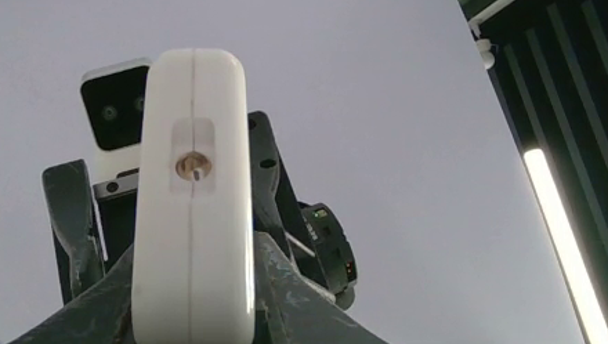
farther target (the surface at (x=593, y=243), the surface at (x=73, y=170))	the surface at (x=593, y=243)
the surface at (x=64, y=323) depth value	8.4 centimeters
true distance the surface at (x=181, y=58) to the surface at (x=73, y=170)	19.6 centimeters
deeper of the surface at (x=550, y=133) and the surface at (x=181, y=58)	the surface at (x=550, y=133)
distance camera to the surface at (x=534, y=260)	97.4 centimeters
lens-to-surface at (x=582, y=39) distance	241.1 centimeters
